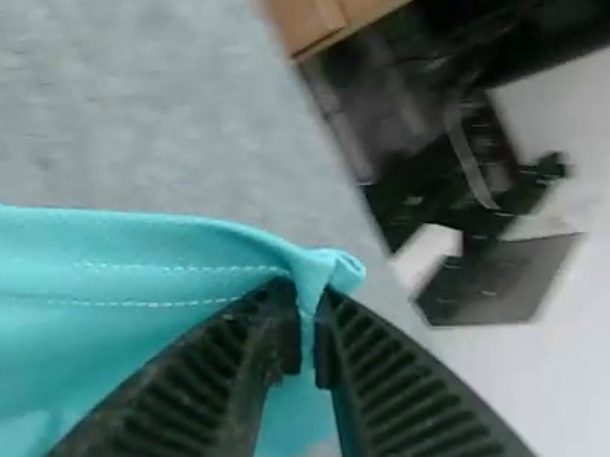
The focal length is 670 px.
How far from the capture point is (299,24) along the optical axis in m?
1.071

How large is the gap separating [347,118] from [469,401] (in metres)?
1.242

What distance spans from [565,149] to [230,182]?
3.809 ft

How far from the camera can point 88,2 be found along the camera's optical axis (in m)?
0.341

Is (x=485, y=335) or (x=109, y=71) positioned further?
(x=485, y=335)

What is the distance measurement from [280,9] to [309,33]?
2.34 inches

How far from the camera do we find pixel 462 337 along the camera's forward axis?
1.105m

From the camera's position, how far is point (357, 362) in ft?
0.347

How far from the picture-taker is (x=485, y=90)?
1471 millimetres

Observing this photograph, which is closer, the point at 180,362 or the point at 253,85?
the point at 180,362

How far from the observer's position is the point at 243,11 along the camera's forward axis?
0.398 m

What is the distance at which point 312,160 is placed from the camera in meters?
0.411

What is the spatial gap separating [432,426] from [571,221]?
1.211 m

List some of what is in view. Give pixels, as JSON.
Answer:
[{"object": "teal shirt", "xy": [62, 299]}]

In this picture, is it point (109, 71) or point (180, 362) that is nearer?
point (180, 362)

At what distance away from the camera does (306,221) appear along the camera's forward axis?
40.2 centimetres

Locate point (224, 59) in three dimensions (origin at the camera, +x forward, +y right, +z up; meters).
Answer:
(0.385, -0.047, 0.098)

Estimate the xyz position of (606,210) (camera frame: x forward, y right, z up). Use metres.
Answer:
(1.160, 0.536, 0.031)
